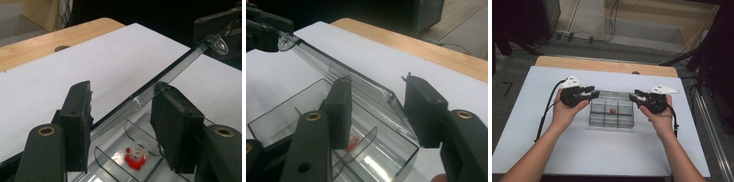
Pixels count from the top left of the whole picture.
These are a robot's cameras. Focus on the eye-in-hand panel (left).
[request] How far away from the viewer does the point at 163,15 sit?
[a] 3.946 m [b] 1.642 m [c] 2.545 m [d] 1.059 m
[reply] [d] 1.059 m
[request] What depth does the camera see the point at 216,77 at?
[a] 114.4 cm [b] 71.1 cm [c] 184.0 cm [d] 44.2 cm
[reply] [d] 44.2 cm
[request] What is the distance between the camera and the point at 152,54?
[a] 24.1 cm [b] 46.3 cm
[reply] [b] 46.3 cm
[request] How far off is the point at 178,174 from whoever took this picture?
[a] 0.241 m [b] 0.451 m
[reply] [a] 0.241 m
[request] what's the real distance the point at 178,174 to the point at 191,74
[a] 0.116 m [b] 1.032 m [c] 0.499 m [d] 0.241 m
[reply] [d] 0.241 m
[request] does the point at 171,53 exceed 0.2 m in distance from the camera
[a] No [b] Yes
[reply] [b] Yes
